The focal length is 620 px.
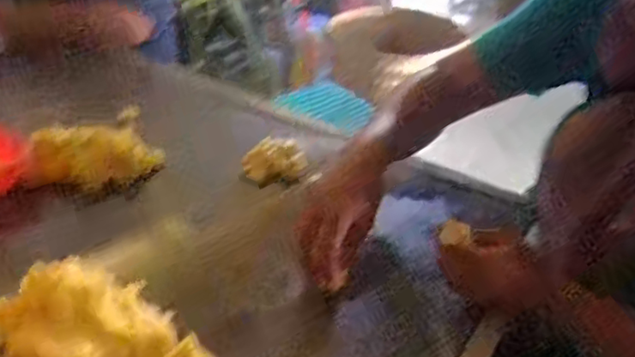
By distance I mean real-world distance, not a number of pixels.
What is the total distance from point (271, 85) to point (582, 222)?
176.1 centimetres

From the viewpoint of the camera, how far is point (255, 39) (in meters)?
2.293

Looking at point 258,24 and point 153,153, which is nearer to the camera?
point 153,153

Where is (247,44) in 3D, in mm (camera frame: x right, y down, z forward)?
(-258, -495, 2298)

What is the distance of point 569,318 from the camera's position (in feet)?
2.885

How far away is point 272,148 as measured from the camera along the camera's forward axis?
2.549ft

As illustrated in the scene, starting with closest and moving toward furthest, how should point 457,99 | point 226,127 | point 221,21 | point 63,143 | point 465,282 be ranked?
1. point 465,282
2. point 63,143
3. point 457,99
4. point 226,127
5. point 221,21

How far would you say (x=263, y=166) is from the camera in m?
0.775

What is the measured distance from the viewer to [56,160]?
28.48 inches

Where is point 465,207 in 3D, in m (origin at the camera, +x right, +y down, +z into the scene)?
(0.184, 0.036, 0.773)

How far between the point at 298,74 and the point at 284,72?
0.056 metres

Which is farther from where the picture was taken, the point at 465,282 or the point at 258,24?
the point at 258,24

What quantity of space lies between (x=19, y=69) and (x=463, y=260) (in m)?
0.864

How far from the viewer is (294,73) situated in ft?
7.861

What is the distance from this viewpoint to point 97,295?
1.720 feet

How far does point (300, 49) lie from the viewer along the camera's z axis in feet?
7.786

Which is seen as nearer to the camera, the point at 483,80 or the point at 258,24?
the point at 483,80

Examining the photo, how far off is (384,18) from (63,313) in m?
1.791

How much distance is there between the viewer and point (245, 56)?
2.310m

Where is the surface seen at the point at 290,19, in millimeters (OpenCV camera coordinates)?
(-100, -589, 2307)

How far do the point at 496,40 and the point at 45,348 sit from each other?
0.579 metres

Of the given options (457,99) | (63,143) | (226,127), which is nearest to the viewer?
(63,143)

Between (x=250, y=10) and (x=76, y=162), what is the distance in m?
1.615
